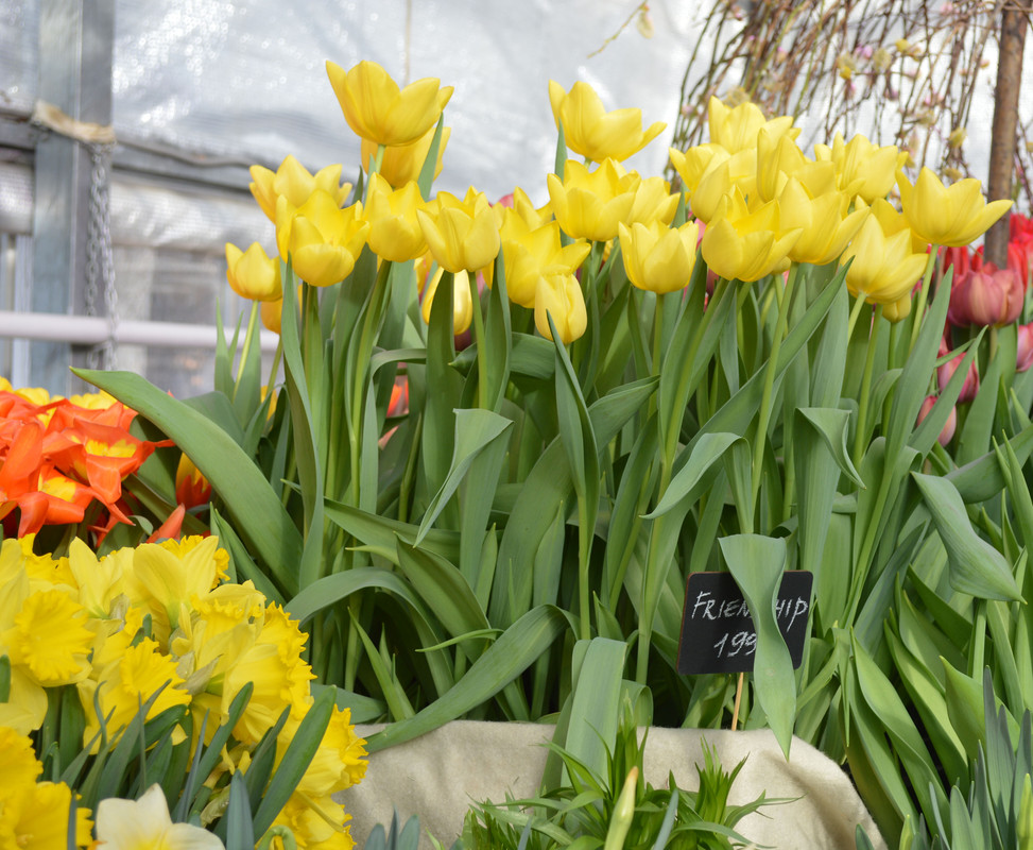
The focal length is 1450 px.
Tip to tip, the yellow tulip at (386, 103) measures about 66 mm.
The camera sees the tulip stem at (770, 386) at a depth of 823 mm.
